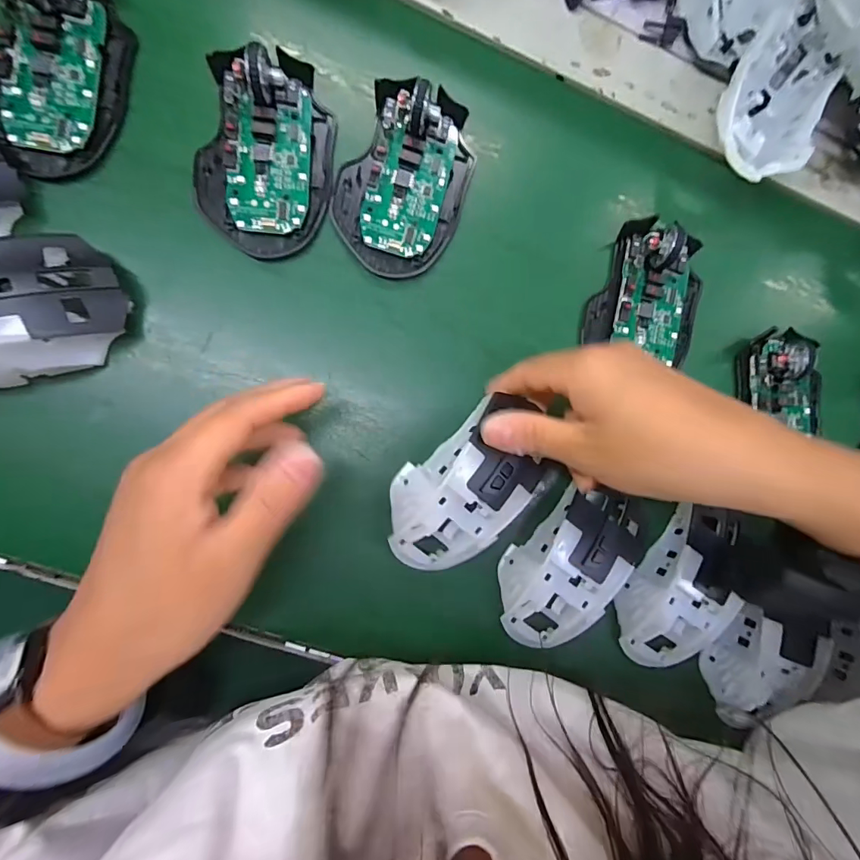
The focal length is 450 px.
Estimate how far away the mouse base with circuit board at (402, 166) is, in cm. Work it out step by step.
Opposite edges: (443, 88), (368, 271)
Actual size ≈ 11.6 cm
Size in the image = sqrt((443 - 368)^2 + (271 - 88)^2) = 198 px
Depth = focal length * actual size / size in the image = 450 * 11.6 / 198 = 26.4 cm
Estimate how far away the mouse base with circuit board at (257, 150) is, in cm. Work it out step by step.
Opposite edges: (277, 47), (252, 258)
Actual size ≈ 11.9 cm
Size in the image = sqrt((277 - 252)^2 + (258 - 47)^2) = 212 px
Depth = focal length * actual size / size in the image = 450 * 11.9 / 212 = 25.3 cm
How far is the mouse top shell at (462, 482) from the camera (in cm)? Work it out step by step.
Opposite edges: (388, 538), (539, 409)
Actual size ≈ 11.1 cm
Size in the image = sqrt((539 - 388)^2 + (538 - 409)^2) = 199 px
Depth = focal length * actual size / size in the image = 450 * 11.1 / 199 = 25.1 cm
